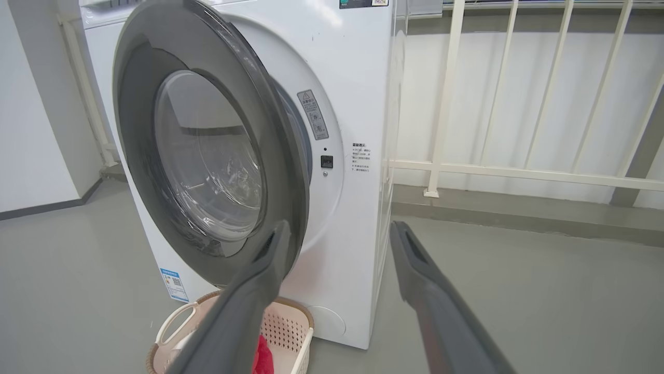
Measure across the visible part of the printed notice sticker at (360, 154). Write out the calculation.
Actual span ≈ 4.5 cm
Endpoints: (360, 171), (361, 143)
Apparent span = √((361 − 360)² + (171 − 143)²) = 28 px
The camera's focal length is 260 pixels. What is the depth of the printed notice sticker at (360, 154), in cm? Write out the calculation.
Distance = focal length × actual span / apparent span = 260 × 4.5 / 28 = 41.8 cm
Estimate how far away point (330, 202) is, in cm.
46.4
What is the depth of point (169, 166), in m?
0.54
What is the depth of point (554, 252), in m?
0.88
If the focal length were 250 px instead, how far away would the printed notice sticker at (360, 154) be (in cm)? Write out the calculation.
Distance = focal length × actual span / apparent span = 250 × 4.5 / 28 = 40.2 cm
